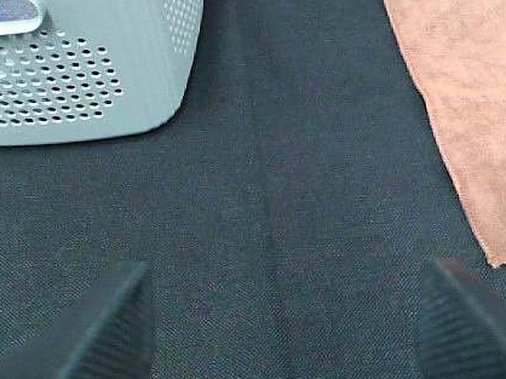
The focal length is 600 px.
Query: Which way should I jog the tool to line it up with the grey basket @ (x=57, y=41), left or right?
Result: left
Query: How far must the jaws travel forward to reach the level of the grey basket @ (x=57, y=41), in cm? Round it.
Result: 27
